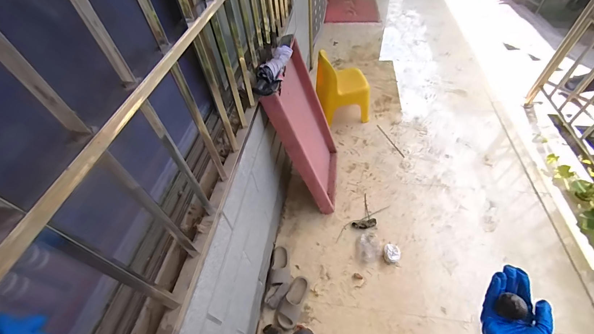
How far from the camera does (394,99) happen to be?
2339mm

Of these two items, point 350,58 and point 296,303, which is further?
point 350,58

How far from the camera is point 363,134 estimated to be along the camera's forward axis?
2.074 meters

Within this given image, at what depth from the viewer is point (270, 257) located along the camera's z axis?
1.496 meters

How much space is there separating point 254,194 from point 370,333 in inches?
35.74

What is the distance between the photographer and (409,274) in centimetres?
142.4

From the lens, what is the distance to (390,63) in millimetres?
2607

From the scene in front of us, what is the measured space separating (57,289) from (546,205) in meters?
2.499

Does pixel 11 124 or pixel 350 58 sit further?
pixel 350 58

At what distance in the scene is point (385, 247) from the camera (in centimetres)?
147.1

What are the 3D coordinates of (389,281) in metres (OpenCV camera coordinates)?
(0.499, 0.614, 1.428)

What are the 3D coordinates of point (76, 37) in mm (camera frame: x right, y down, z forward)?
(-403, -236, 485)

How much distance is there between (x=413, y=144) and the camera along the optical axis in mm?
1974

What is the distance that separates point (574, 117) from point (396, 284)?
1.676 metres

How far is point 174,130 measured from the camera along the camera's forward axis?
82.7 centimetres

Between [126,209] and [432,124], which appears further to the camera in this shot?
[432,124]

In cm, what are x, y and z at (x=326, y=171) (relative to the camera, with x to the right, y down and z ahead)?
(20.0, 2.9, 181.8)

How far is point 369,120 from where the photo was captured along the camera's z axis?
212.8 cm

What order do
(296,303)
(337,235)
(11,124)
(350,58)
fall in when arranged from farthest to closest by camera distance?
1. (350,58)
2. (337,235)
3. (296,303)
4. (11,124)

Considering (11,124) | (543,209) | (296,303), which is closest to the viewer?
(11,124)

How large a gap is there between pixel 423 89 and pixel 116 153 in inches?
94.52

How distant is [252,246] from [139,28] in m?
0.850

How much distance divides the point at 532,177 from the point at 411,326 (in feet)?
4.741
